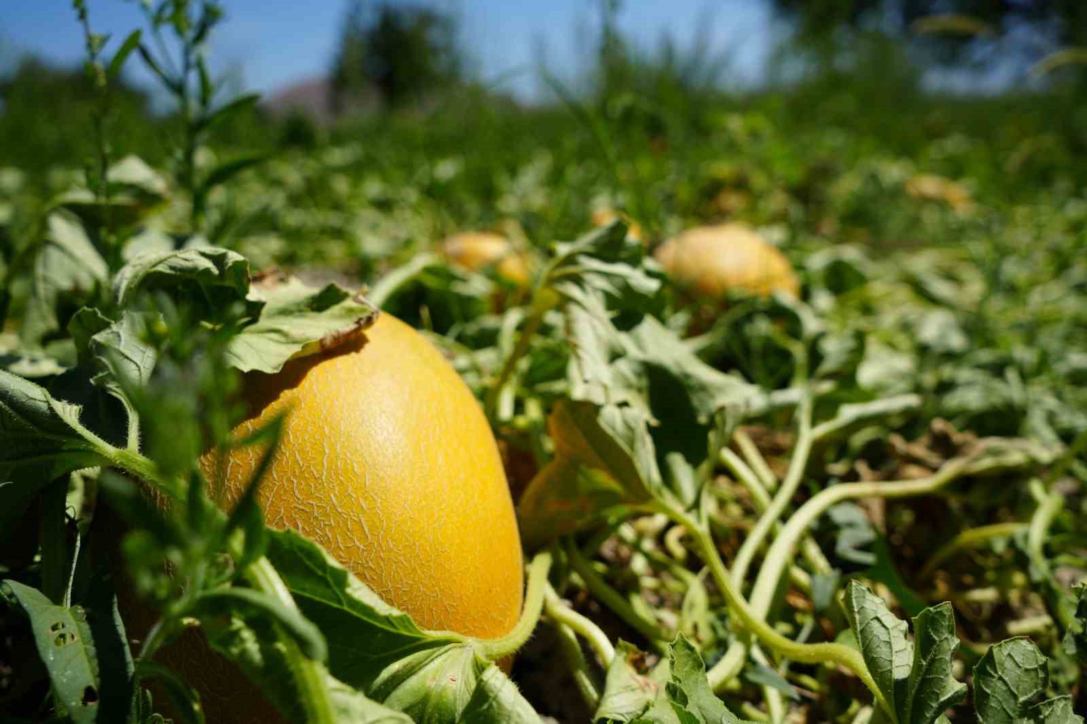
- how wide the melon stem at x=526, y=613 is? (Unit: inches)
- 0.4 inches
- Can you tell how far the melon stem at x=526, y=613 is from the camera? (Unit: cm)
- 51.4 centimetres
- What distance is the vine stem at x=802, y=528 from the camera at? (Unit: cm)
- 60.1 centimetres
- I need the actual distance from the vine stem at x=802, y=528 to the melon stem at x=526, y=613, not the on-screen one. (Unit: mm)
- 177 millimetres
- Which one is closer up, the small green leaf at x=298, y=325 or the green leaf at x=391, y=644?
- the green leaf
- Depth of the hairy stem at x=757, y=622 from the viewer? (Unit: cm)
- 52.9 centimetres
